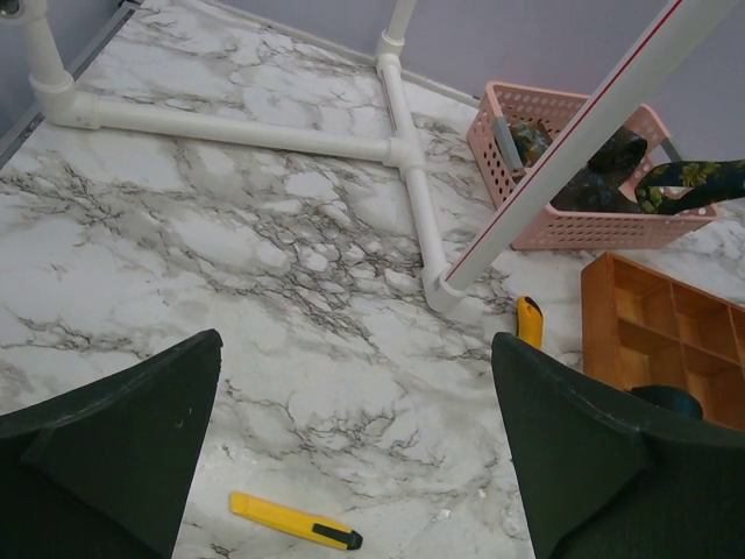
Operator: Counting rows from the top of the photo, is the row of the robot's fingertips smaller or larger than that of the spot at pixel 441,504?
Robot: smaller
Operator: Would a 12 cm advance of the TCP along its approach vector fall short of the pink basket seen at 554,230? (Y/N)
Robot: Y
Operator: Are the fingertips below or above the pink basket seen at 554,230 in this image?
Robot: below
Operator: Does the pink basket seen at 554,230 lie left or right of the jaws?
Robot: right
